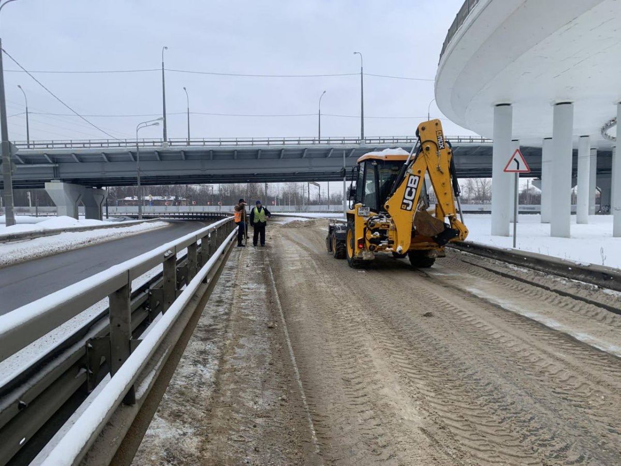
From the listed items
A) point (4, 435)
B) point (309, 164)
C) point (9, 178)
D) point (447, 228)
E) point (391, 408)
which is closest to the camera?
point (4, 435)

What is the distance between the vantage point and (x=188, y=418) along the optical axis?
3312 millimetres

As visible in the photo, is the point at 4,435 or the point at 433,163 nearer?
the point at 4,435

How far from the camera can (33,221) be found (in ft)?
140

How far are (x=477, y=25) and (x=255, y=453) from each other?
13.2 metres

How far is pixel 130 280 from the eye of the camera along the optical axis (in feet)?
10.3

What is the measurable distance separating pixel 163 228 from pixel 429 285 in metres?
24.9

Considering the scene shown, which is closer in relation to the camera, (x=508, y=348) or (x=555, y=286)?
(x=508, y=348)

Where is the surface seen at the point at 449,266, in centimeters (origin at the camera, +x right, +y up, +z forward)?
(358, -87, 1134)

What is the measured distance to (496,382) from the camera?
13.4 ft

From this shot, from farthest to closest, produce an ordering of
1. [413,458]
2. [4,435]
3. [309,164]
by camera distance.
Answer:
[309,164], [413,458], [4,435]

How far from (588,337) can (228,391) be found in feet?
14.3

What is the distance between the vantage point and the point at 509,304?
7.06m

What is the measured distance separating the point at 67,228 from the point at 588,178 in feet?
98.8

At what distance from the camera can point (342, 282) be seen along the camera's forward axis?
9023mm

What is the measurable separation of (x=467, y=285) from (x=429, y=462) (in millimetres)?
6374

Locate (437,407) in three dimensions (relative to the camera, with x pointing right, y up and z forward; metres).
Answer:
(1.04, -1.43, 3.60)

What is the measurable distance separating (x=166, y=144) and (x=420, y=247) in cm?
3424

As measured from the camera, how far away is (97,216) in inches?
2005

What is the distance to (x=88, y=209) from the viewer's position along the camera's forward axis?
49.7m

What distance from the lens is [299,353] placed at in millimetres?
4875

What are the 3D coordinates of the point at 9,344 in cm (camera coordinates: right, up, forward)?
(-113, -42, 165)

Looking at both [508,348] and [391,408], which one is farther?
[508,348]
